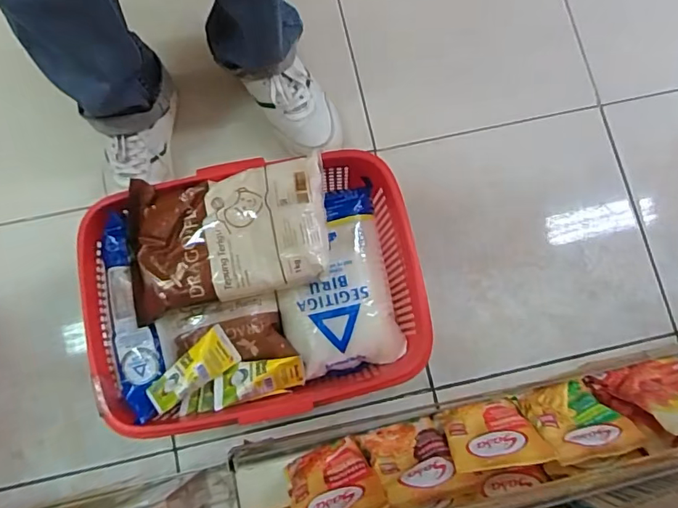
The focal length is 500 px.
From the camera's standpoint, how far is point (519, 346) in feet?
2.43

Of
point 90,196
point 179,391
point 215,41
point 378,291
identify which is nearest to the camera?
point 179,391

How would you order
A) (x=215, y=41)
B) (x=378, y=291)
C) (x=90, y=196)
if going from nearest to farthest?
(x=378, y=291)
(x=215, y=41)
(x=90, y=196)

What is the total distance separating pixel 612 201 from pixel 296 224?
1.821 feet

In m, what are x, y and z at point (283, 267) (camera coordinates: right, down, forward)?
(-0.062, 0.015, 0.555)

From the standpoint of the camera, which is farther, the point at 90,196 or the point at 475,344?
the point at 90,196

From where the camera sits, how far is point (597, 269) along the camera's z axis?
2.595ft

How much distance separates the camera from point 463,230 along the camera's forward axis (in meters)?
0.81

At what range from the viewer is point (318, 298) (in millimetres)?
595

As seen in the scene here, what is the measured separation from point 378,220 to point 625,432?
0.36m

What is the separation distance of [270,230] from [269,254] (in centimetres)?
2.6

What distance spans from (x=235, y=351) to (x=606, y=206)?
626 mm

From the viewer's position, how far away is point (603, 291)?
79.0 centimetres

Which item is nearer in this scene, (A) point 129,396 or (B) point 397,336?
(A) point 129,396

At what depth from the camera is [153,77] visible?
2.350ft

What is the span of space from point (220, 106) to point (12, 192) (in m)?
0.39

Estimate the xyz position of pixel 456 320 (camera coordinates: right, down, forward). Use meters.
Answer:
(0.183, 0.104, 0.774)

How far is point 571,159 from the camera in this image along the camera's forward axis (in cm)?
84.0

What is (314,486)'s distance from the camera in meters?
0.54

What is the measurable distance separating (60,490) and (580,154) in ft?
3.19

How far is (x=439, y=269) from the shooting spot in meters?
0.80

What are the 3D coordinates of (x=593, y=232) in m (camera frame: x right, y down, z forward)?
(0.409, -0.035, 0.798)
